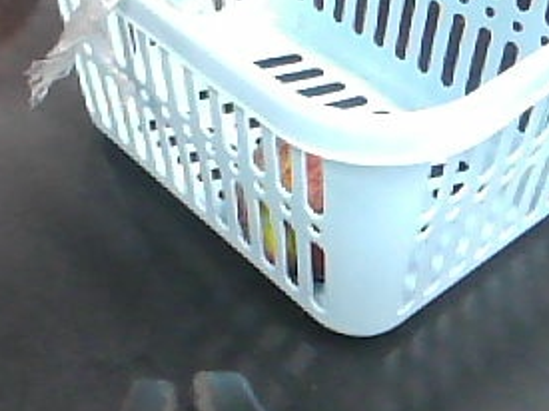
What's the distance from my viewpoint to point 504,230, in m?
I'd say 0.462 m.
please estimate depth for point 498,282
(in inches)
The camera is 18.7 in from point 498,282.
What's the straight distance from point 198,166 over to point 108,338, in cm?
roughly 9.1 cm
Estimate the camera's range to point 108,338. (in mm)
453 mm or so.
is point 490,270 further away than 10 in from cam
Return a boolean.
True
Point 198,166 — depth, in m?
Around 0.467 m.
